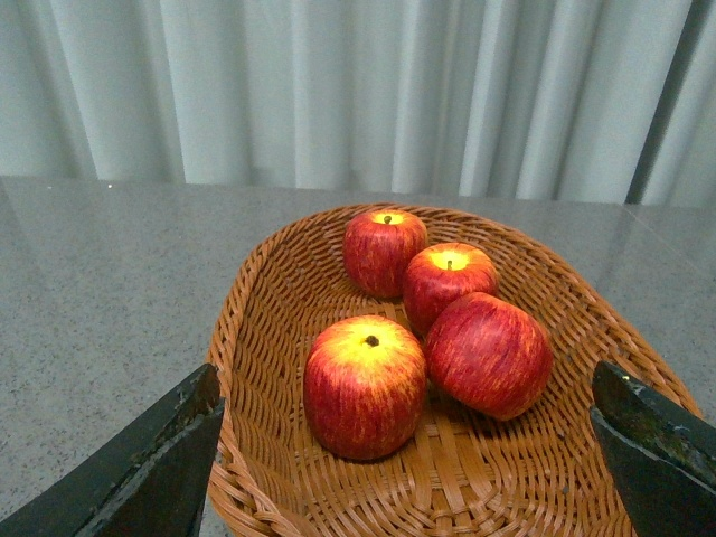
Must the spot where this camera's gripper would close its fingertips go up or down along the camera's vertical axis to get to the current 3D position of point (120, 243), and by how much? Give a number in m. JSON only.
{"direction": "up", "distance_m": 0.053}

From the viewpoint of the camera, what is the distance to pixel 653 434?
0.259 feet

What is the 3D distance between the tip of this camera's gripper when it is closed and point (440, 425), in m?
0.181

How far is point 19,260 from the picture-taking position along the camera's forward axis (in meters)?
0.448

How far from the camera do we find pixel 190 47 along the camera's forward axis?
56.5 cm

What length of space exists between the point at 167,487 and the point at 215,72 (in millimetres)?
617

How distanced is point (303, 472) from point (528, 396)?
0.411 feet

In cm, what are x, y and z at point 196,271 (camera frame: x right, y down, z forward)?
(-15.7, -0.4, 43.4)

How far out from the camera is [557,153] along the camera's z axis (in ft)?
2.067

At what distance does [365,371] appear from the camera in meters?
0.220

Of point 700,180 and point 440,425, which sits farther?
point 700,180

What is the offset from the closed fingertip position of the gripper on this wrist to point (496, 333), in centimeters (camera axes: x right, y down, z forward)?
(6.2, 1.2, 13.2)

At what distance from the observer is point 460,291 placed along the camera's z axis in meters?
0.289

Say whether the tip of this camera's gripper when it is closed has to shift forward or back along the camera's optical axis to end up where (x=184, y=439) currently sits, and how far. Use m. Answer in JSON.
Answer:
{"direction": "back", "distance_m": 0.023}

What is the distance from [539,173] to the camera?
2.101 ft

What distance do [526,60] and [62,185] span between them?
2.244ft

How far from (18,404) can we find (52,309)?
11.6 cm

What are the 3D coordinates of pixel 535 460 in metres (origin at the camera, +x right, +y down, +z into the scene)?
(0.098, 0.102, 0.245)

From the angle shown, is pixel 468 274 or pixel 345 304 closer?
pixel 468 274

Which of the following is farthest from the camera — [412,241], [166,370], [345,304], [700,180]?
[700,180]

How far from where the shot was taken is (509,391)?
231mm

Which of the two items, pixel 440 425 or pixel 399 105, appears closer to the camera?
pixel 440 425

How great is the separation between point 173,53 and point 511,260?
493mm

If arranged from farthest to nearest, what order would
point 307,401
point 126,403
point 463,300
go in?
point 126,403 > point 463,300 > point 307,401

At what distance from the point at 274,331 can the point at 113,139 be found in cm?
50.2

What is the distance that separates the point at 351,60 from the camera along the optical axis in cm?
60.1

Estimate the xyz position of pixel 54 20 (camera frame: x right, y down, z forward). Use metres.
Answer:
(-0.392, -0.329, 0.572)
